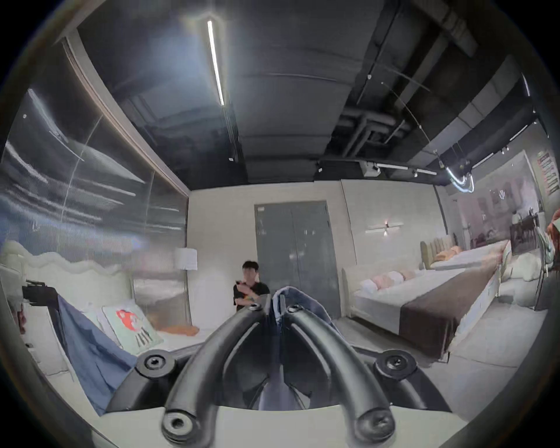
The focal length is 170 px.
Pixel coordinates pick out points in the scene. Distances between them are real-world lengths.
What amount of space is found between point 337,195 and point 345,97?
84.60 inches

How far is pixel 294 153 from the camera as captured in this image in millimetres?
2500

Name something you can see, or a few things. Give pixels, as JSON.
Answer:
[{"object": "T-shirt", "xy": [290, 295]}]

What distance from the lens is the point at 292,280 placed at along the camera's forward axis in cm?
287.5

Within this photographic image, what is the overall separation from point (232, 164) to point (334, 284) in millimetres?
3273

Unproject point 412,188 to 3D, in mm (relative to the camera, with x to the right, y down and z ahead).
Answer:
(3652, -1016, 3555)

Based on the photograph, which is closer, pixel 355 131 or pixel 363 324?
pixel 363 324

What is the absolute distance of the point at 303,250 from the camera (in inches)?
119.40

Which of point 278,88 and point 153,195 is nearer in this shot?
point 278,88

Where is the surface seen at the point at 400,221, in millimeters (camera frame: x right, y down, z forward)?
(2840, -93, 3273)

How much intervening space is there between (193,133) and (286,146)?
1.808 metres

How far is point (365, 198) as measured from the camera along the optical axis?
3.369 metres

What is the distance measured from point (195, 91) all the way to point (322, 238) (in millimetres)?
3186

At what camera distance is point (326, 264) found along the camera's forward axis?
2.982 m

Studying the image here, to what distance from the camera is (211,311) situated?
100.80 inches

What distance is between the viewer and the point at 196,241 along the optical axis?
9.602 ft

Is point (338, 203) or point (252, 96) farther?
point (338, 203)

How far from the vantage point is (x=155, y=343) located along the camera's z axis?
84.0 centimetres
